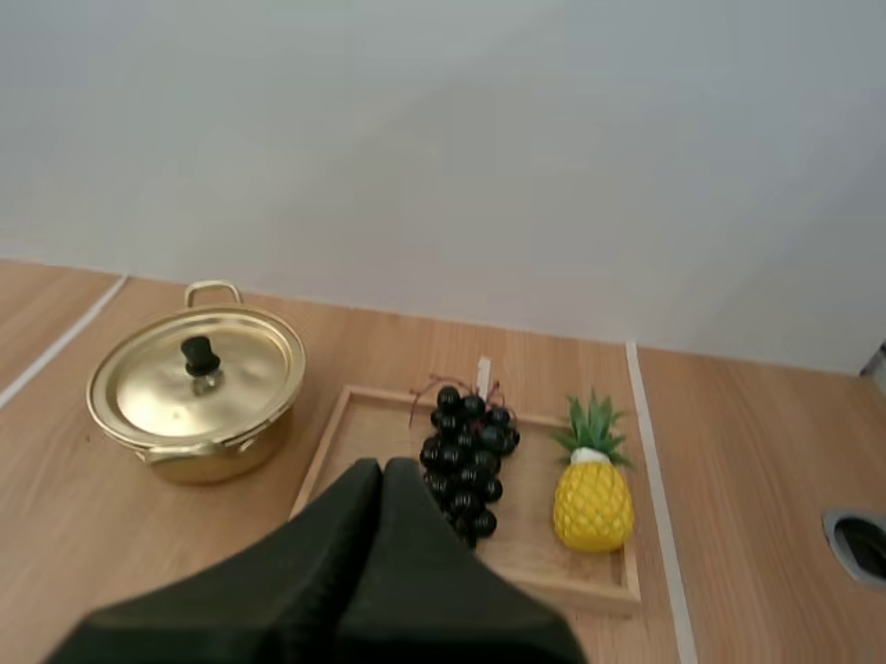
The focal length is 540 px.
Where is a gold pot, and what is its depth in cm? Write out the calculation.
Location: (191, 390)
Edge pixels: (137, 456), (276, 317)
Apparent size = √((276 - 137)² + (456 - 317)²) = 197 px
Real size ≈ 16.8 cm
Depth = focal length · real size / apparent size = 540 · 16.8 / 197 = 46.1 cm
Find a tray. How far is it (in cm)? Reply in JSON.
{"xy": [523, 552], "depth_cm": 41.0}
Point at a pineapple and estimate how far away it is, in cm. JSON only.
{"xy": [591, 504], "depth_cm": 38.3}
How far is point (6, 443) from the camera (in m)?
0.466
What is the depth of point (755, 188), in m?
0.484
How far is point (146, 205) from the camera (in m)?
0.590
